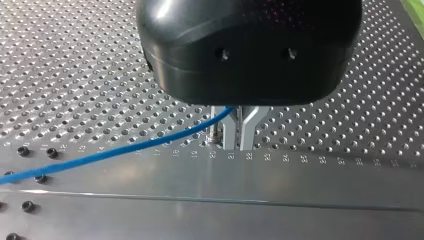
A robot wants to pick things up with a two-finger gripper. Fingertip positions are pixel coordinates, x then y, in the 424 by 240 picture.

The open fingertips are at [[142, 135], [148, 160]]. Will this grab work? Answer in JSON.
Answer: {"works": true}

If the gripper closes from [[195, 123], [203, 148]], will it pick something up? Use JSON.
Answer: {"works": false, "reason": "off_balance"}

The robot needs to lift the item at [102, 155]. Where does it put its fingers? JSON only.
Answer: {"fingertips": [[142, 137], [143, 160]]}

